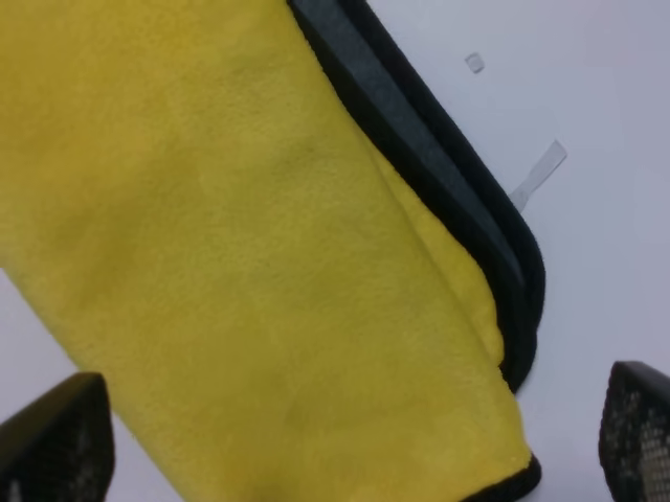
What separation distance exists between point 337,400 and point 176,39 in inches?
5.07

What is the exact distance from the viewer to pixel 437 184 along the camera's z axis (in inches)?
8.98

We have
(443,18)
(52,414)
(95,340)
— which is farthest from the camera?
(443,18)

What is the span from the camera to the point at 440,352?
0.215 meters

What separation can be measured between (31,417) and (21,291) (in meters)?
0.127

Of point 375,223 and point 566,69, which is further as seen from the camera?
point 566,69

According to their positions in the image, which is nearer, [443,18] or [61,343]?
[61,343]

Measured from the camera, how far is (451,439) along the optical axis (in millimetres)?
213

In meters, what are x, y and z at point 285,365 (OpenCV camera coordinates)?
(-0.017, 0.037, 0.209)

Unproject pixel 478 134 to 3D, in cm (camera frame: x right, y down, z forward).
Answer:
(5.5, -4.6, 24.9)

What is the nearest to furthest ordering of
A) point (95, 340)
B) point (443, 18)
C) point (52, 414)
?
point (52, 414) → point (95, 340) → point (443, 18)

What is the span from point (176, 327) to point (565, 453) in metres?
0.162

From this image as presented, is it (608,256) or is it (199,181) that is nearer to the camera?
(199,181)

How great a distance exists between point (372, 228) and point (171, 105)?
0.251 feet

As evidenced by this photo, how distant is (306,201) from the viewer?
20.9 cm

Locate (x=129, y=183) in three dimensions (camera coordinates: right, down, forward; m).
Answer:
(-0.066, -0.022, 0.205)

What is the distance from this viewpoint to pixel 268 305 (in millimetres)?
210

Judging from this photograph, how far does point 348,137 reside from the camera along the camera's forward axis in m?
0.209

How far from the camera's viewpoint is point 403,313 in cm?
21.3

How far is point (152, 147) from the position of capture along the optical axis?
206 mm

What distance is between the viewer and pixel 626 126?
25.5 cm

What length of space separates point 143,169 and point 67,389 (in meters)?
0.116

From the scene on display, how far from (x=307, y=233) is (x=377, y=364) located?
0.163 feet
